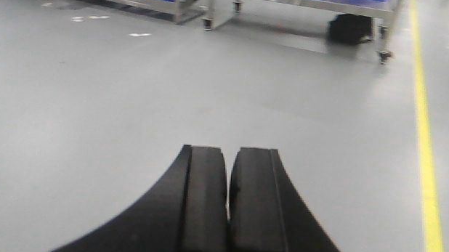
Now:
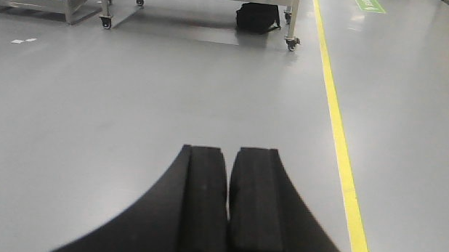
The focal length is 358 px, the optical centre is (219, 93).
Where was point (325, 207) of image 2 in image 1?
[400, 208]
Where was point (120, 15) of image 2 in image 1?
[220, 19]
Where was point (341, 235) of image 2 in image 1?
[412, 235]
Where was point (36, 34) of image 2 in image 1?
[149, 30]
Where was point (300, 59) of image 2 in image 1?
[391, 72]
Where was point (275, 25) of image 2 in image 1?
[368, 38]
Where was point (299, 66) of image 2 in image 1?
[390, 79]
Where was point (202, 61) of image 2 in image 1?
[290, 65]
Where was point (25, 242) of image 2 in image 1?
[132, 186]
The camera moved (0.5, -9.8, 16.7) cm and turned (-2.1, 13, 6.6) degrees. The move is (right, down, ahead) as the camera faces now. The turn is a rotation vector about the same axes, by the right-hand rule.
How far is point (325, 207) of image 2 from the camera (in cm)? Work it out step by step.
In image 1: (400, 208)
Lens distortion: small
Corrected for the turn = (400, 208) rotated by (2.1, -13, -6.6) degrees = (316, 170)
Disparity in y = 170 - 207 = -37 px
Pixels from centre = 170 - 93 = 77 px
Depth = (focal length * move down - pixels from centre * move ahead) / disparity = (358 * (-9.8) - 77 * 16.7) / (-37) = (-3508.4 - 1285.9) / (-37) = -4794.3 / (-37) = 129.6 cm
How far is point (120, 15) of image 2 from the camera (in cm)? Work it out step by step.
In image 1: (220, 19)
Lens distortion: small
Corrected for the turn = (220, 19) rotated by (2.1, -13, -6.6) degrees = (127, 8)
Disparity in x = 127 - 120 = 7 px, too small to triangulate
Estimated depth ≈ 300.6 cm
